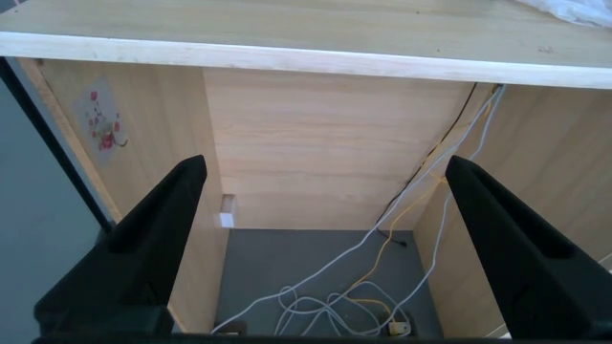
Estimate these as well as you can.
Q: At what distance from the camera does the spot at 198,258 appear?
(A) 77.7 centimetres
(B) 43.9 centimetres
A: (A)
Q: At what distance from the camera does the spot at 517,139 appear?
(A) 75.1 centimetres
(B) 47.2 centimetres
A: (A)
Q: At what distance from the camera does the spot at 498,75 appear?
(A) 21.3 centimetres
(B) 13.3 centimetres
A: (A)
